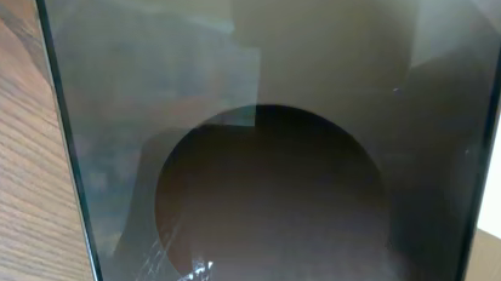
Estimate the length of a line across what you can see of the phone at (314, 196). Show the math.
Actual size: about 7.5 cm
Edges: (78, 196), (480, 196)
Size in the image = 480 - 78 = 402 px
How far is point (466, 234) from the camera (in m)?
0.07
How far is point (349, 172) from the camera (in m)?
0.07
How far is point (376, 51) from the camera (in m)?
0.06
